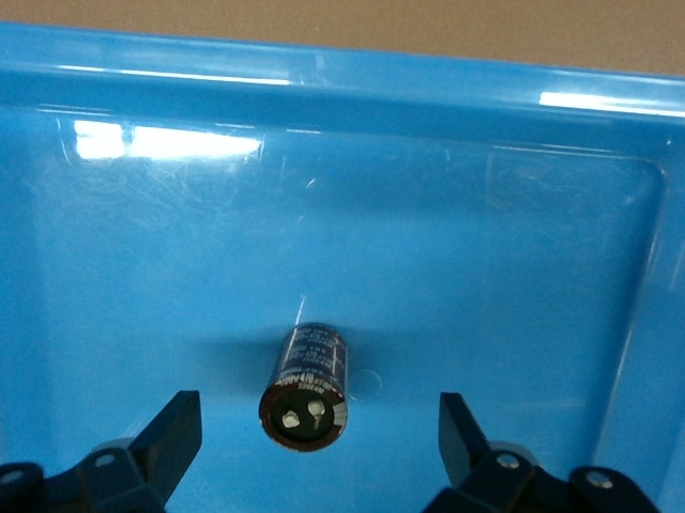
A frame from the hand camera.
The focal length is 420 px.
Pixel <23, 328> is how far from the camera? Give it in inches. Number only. 7.2
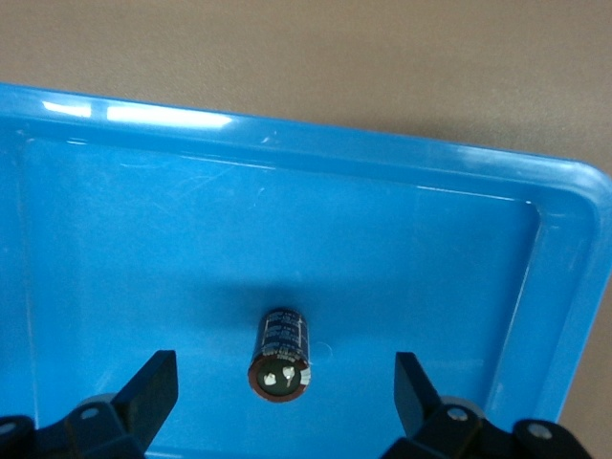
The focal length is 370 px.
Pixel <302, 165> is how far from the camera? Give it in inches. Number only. 7.7
